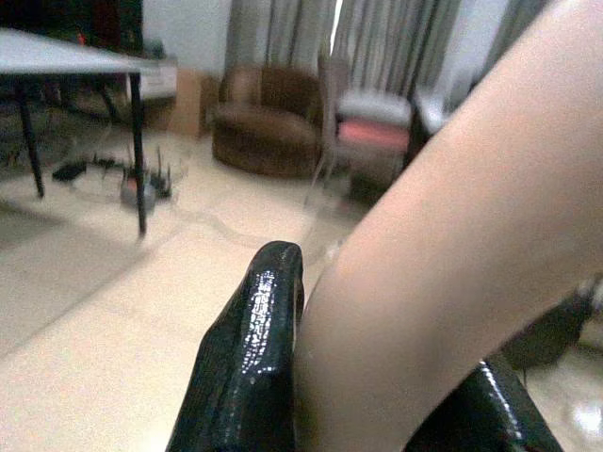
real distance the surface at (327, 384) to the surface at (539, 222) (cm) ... 4.4
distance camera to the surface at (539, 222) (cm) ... 6.4
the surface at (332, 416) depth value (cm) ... 6.2
